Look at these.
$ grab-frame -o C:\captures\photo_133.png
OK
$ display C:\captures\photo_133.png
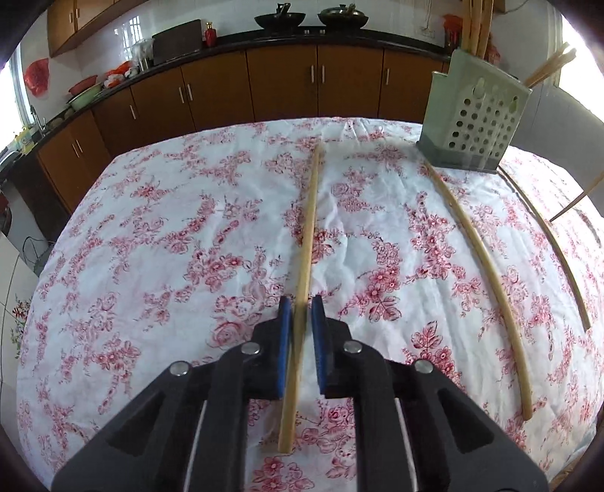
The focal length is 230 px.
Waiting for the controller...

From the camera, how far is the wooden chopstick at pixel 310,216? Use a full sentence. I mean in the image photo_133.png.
In camera coordinates, the wooden chopstick at pixel 310,216 has a depth of 17.1 cm.
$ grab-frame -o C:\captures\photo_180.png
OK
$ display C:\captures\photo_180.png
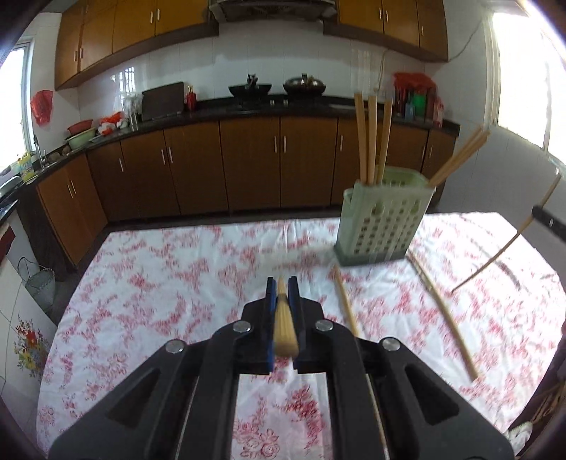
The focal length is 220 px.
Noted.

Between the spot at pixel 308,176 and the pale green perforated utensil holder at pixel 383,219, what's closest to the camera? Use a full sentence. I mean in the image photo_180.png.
Out of the spot at pixel 308,176 and the pale green perforated utensil holder at pixel 383,219, closest to the camera is the pale green perforated utensil holder at pixel 383,219.
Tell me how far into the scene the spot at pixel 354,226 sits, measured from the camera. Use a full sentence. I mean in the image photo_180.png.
The spot at pixel 354,226 is at a depth of 28.4 cm.
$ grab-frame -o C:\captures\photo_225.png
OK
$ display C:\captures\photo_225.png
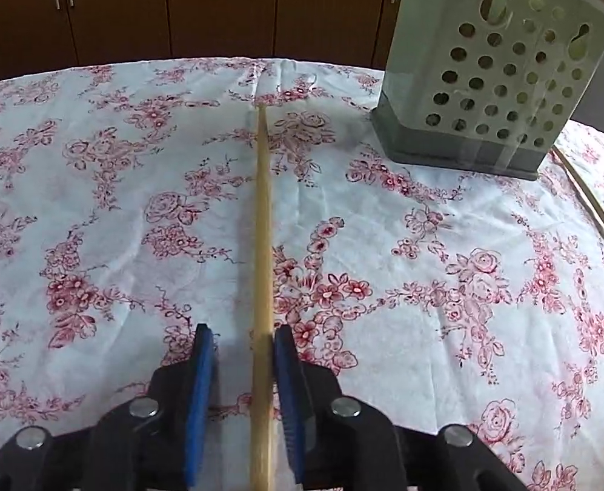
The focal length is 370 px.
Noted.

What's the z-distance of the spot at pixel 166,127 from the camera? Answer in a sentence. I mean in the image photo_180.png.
The camera's distance to the spot at pixel 166,127 comes out to 113.1 cm.
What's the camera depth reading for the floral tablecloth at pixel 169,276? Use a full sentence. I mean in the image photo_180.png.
From the lens, the floral tablecloth at pixel 169,276 is about 30.3 cm away.
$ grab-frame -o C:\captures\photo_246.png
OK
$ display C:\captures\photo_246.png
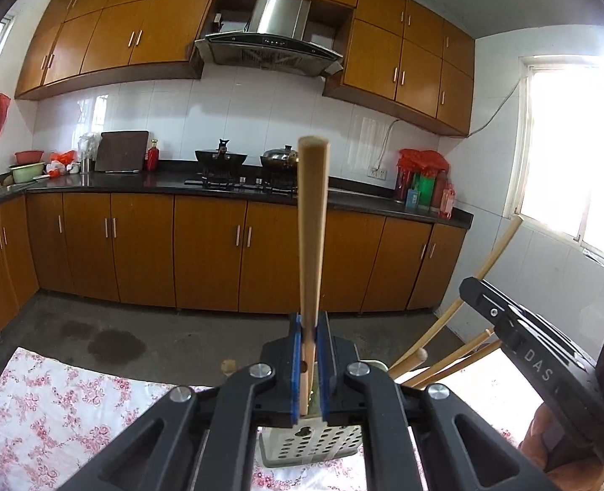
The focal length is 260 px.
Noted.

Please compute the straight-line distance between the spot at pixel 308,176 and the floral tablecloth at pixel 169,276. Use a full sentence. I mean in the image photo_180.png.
The spot at pixel 308,176 and the floral tablecloth at pixel 169,276 sit about 128.4 cm from each other.
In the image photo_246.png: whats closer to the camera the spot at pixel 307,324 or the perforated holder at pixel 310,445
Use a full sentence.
The spot at pixel 307,324 and the perforated holder at pixel 310,445 differ in depth, and the closer of them is the spot at pixel 307,324.
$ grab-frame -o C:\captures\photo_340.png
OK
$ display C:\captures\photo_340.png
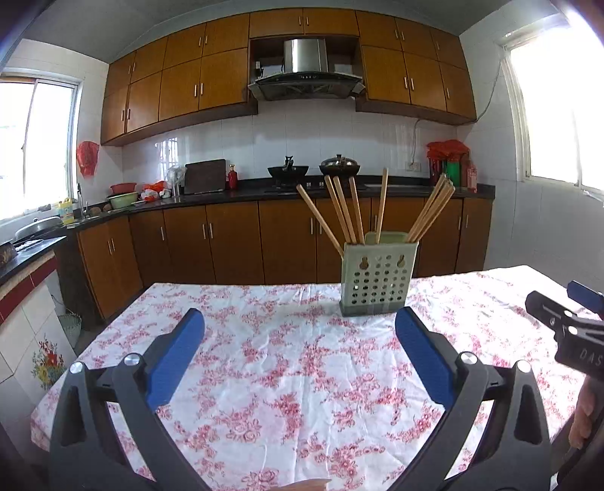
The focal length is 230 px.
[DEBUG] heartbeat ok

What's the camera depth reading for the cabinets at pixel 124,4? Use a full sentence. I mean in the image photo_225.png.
Measured from the camera, the cabinets at pixel 124,4 are 97.5 cm away.
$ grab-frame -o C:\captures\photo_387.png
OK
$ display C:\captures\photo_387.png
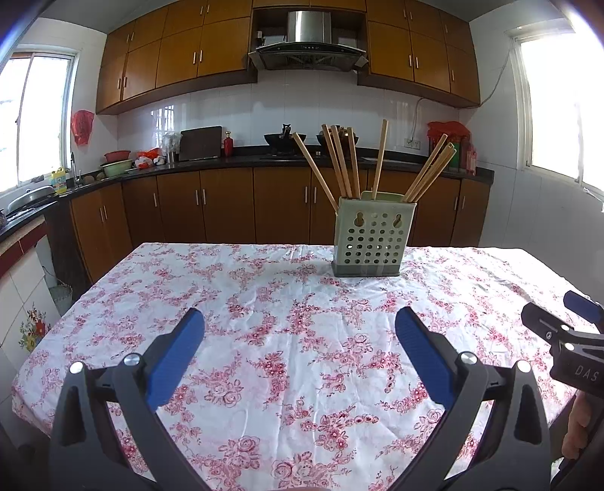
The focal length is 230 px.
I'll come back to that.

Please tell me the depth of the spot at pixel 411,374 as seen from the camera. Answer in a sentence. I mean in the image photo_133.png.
The camera's distance to the spot at pixel 411,374 comes out to 6.4 cm.
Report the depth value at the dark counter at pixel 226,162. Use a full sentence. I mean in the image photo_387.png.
The camera sees the dark counter at pixel 226,162 at a depth of 140.7 cm.
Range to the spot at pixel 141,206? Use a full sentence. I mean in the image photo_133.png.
The photo places the spot at pixel 141,206 at a depth of 19.5 cm.
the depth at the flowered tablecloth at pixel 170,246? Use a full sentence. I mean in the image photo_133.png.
The photo places the flowered tablecloth at pixel 170,246 at a depth of 16.0 cm.
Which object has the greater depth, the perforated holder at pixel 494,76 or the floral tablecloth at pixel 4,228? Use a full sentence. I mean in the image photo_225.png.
Comparing how far the perforated holder at pixel 494,76 and the floral tablecloth at pixel 4,228 are from the camera, the farther is the perforated holder.
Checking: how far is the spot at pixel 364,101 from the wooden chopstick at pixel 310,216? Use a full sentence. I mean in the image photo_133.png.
The real-world distance between the spot at pixel 364,101 and the wooden chopstick at pixel 310,216 is approximately 133.1 cm.
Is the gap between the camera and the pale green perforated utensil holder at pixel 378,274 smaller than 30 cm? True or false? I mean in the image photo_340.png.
false
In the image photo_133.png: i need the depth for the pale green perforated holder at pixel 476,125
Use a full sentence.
The camera sees the pale green perforated holder at pixel 476,125 at a depth of 17.6 cm.
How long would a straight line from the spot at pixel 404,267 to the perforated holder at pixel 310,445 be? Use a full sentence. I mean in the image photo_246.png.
Going straight from the spot at pixel 404,267 to the perforated holder at pixel 310,445 covers 153.3 cm.
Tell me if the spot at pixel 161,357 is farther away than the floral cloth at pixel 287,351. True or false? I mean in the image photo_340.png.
false
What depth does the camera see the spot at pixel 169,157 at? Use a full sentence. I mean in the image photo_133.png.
Along the camera's viewing axis, the spot at pixel 169,157 is 25.7 cm out.
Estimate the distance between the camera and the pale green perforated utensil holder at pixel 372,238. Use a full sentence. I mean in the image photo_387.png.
The pale green perforated utensil holder at pixel 372,238 appears at a camera distance of 37.9 cm.
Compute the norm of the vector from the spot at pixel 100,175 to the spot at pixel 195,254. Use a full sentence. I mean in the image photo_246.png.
The direct distance between the spot at pixel 100,175 and the spot at pixel 195,254 works out to 95.5 cm.
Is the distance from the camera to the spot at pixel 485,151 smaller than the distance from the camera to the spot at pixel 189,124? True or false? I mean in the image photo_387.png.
true
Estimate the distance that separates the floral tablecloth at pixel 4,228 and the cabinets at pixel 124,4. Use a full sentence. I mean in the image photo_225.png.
The segment joining the floral tablecloth at pixel 4,228 and the cabinets at pixel 124,4 has a length of 125.1 cm.
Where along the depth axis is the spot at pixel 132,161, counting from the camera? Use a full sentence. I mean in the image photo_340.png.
The spot at pixel 132,161 has a depth from the camera of 192.1 cm.
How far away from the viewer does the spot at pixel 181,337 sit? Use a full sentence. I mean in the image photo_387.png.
Looking through the camera, the spot at pixel 181,337 is about 8.6 cm away.
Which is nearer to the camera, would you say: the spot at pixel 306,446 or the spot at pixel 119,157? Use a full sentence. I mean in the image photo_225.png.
Out of the spot at pixel 306,446 and the spot at pixel 119,157, closest to the camera is the spot at pixel 306,446.
